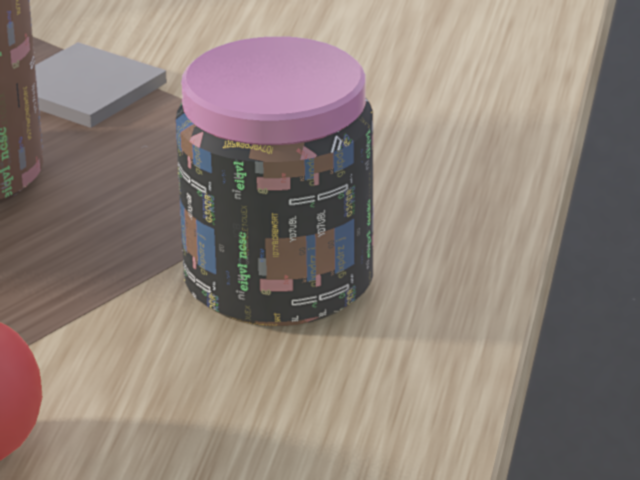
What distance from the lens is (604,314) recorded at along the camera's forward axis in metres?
2.258

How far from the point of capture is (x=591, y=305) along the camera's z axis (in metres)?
2.272

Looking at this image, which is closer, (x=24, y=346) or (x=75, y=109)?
(x=24, y=346)

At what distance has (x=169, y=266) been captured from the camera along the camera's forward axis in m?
1.056

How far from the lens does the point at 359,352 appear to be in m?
0.992

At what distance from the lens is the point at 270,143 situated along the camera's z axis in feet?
3.154

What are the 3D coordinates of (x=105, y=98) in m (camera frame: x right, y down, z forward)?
(-0.112, -0.074, 1.188)

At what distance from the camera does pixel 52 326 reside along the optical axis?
3.322ft

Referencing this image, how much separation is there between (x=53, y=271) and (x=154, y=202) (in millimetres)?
77

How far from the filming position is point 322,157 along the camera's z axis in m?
0.967

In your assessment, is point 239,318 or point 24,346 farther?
point 239,318

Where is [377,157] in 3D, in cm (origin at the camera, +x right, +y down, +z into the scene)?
(2.9, -4.1, 114.5)

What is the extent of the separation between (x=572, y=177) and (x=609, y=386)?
3.321 feet

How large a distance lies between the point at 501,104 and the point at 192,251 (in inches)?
9.84

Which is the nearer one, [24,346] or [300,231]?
[24,346]

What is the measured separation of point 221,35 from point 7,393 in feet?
1.380

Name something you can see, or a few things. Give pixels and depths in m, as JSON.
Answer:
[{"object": "tile", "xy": [93, 83], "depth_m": 1.203}]

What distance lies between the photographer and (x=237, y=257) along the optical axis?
38.96 inches
